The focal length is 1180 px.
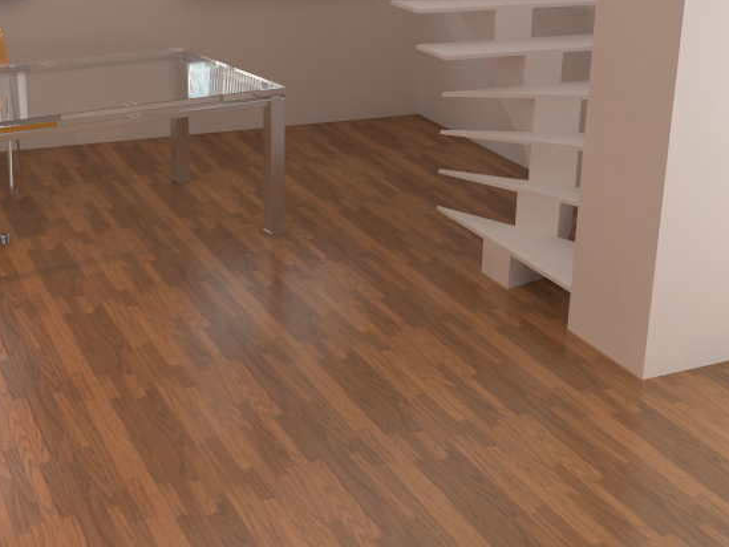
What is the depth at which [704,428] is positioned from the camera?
4168 millimetres

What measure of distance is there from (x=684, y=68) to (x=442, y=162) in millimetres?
3145

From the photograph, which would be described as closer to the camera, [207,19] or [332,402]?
[332,402]

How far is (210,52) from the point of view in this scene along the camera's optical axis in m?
7.44

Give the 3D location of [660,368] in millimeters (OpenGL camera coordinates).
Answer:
(1136, -363, -4525)

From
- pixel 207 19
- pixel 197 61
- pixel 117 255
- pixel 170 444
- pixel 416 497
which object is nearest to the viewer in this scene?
pixel 416 497

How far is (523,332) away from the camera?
4876 mm

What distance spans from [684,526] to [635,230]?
4.02 feet

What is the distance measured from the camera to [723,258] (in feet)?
14.7

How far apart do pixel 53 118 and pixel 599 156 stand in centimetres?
229

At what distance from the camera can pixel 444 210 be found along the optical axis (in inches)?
226

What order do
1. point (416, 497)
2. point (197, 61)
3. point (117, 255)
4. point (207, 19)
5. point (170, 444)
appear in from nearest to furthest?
point (416, 497) → point (170, 444) → point (117, 255) → point (197, 61) → point (207, 19)

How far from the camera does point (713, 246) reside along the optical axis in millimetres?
4427

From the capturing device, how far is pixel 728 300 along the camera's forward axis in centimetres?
456

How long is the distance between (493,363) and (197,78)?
2168 mm

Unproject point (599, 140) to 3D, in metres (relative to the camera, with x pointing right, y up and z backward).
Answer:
(0.91, 0.52, -4.53)

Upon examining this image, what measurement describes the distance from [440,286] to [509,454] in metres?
1.46

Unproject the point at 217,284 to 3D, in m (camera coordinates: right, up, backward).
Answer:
(-0.65, -0.05, -5.26)

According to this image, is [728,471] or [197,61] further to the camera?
[197,61]

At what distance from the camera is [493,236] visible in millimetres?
5399

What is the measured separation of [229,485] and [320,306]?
4.72ft

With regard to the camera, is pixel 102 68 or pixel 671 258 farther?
pixel 102 68

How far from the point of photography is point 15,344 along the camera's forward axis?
15.3 ft
